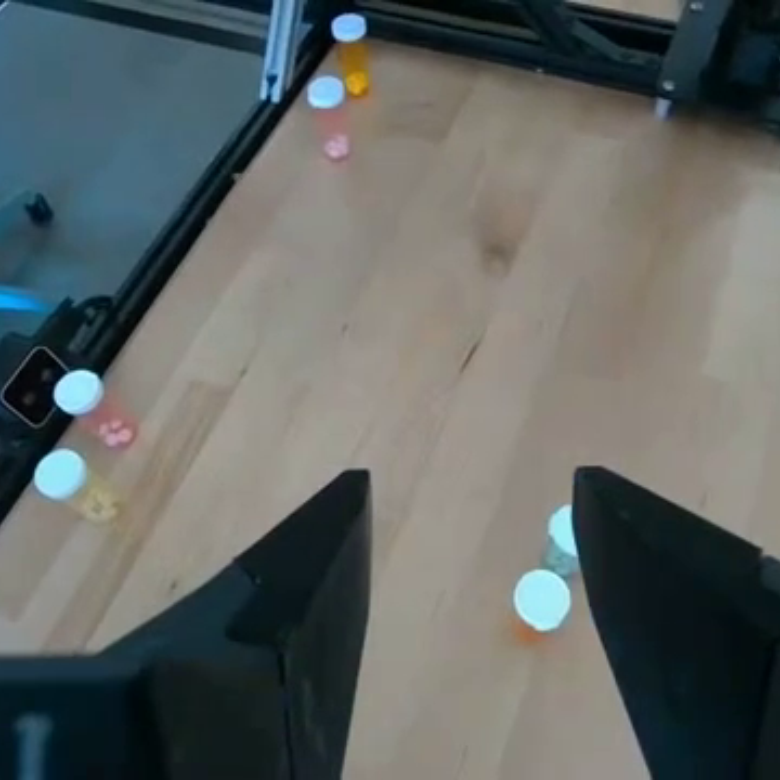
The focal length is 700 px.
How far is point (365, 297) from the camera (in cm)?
49.9
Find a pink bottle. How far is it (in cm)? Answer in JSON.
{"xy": [81, 399], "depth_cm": 40.7}
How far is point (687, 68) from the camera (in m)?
0.550
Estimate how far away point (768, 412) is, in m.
0.434
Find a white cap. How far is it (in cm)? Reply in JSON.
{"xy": [542, 592], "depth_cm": 33.2}
